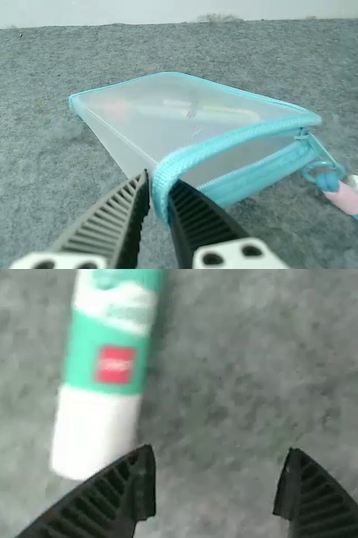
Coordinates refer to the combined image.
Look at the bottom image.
From this vantage point, how far off is the cylindrical green-and-white glue stick at <115, 309>?
4.6 inches
Give an estimate of the distance between the cylindrical green-and-white glue stick at <115, 309> and pixel <237, 292>.
1.4 inches
Distance of pixel <276, 351> from the lens?
5.2 inches
